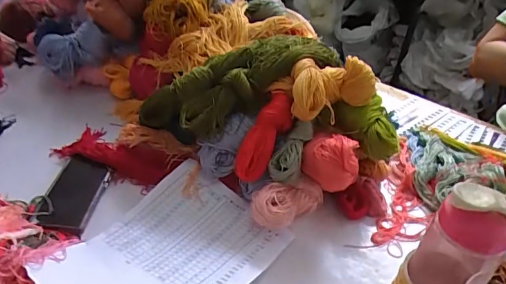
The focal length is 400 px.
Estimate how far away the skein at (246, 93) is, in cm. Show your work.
Opposite edges: (149, 126), (323, 42)
True size ≈ 29.5 cm
Size in pixels = √((323 - 149)² + (126 - 42)²) = 193 px
Distance = focal length × true size / size in pixels = 400 × 29.5 / 193 = 61.1 cm
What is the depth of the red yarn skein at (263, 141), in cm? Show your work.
Opposite edges: (288, 94), (239, 178)
True size ≈ 13.7 cm
Size in pixels = √((288 - 239)² + (178 - 94)²) = 97 px
Distance = focal length × true size / size in pixels = 400 × 13.7 / 97 = 56.5 cm
